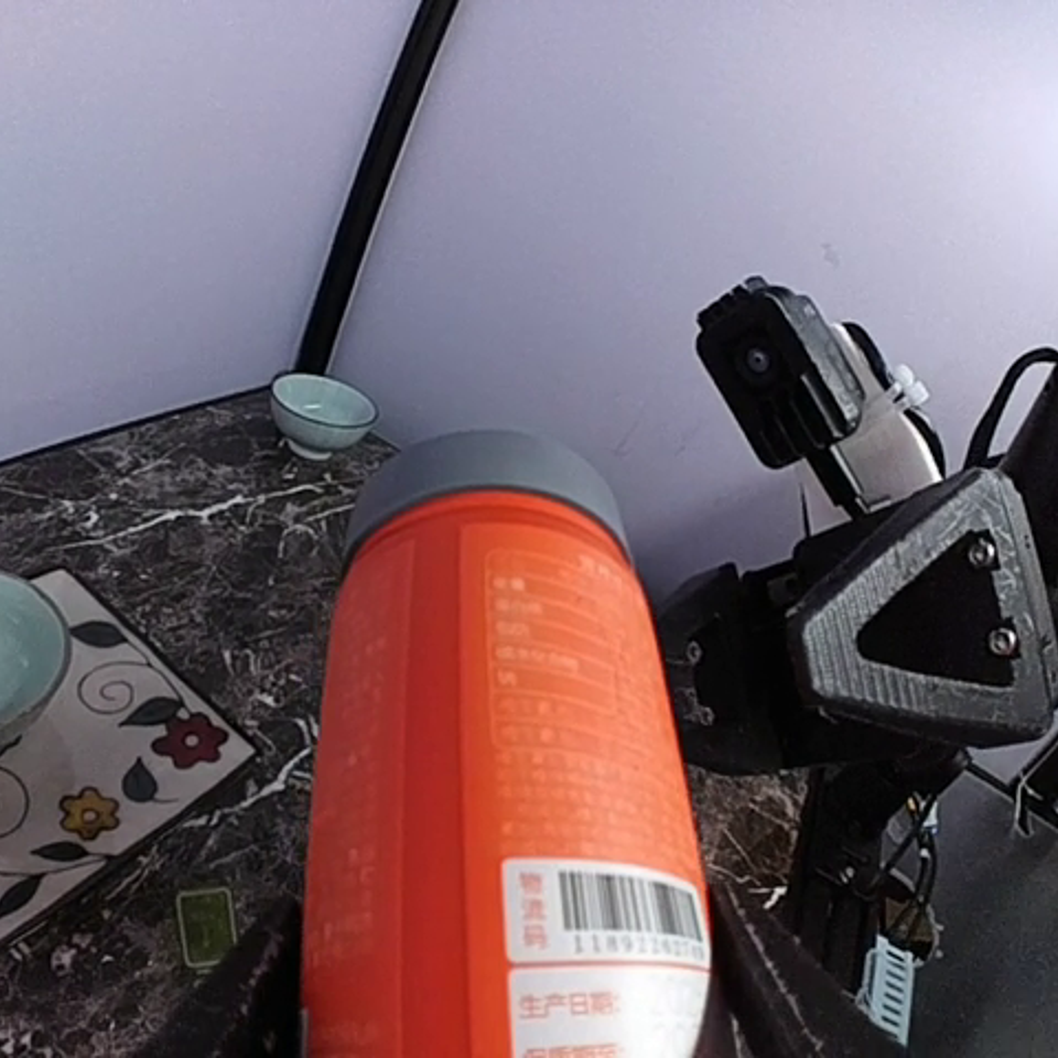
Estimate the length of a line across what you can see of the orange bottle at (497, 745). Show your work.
Actual span ≈ 4.6 cm
Endpoints: (320, 745), (675, 745)
Span in pixels = 675 − 320 = 355 px
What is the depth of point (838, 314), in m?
0.661
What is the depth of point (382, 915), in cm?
7.0
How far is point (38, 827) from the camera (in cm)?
32.1
